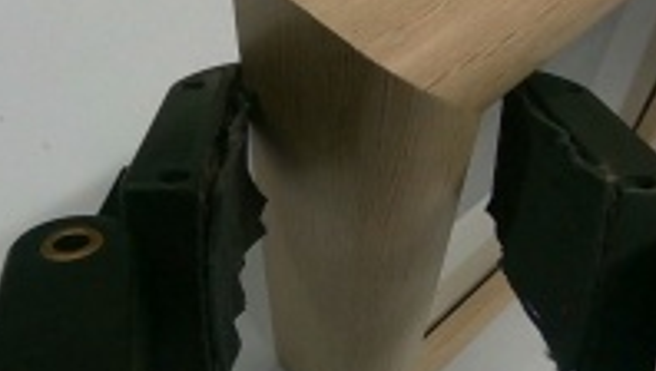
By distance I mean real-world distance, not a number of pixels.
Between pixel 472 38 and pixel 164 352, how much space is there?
0.05 m

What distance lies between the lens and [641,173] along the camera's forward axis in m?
0.07

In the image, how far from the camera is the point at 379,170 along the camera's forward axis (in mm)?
84

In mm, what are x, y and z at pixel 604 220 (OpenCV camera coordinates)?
(27, 3, 71)

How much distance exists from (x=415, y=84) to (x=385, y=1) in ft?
0.04

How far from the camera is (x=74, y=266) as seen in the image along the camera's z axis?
0.225ft

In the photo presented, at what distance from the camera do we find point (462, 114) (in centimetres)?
7.7

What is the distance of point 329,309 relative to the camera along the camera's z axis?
12.0 cm

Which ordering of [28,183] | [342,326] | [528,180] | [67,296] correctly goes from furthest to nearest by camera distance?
[28,183] > [342,326] > [528,180] > [67,296]

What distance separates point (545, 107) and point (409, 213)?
0.068 ft

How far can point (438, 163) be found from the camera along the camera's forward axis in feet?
0.27

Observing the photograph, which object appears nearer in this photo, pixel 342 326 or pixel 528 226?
pixel 528 226

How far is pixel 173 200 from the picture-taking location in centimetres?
7.3

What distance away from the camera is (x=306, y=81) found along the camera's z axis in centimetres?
8.4

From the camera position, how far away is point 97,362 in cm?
5.8

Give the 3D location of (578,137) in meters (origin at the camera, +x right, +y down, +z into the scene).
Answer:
(0.026, -0.005, 0.077)

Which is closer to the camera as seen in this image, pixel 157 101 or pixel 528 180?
pixel 528 180

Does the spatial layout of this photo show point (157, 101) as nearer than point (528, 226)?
No

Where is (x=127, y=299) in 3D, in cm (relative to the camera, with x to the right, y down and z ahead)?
(-1.8, 1.0, 6.5)

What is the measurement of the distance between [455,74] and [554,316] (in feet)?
0.10

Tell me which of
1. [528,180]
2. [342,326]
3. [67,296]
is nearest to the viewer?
[67,296]

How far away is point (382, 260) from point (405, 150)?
23 mm

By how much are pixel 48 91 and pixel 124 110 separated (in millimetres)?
24
